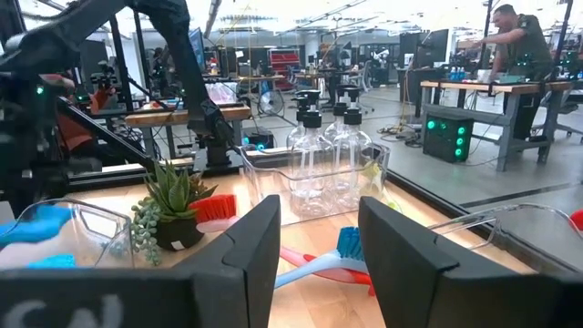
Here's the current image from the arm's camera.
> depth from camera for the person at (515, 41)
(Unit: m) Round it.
2.81 meters
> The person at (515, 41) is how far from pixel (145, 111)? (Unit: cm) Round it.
343 centimeters
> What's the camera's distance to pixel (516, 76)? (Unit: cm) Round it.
286 centimeters
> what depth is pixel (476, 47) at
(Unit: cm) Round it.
331 centimeters
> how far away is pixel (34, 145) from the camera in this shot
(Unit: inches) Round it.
16 inches
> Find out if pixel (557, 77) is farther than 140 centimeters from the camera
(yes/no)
yes
